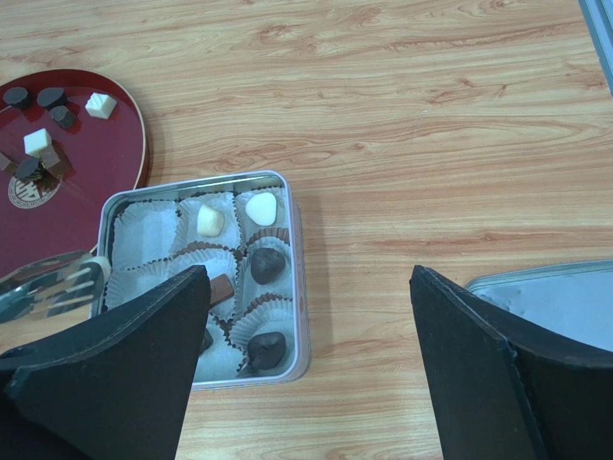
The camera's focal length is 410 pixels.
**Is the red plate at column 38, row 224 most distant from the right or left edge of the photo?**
Right

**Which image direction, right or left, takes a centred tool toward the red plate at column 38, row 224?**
Left

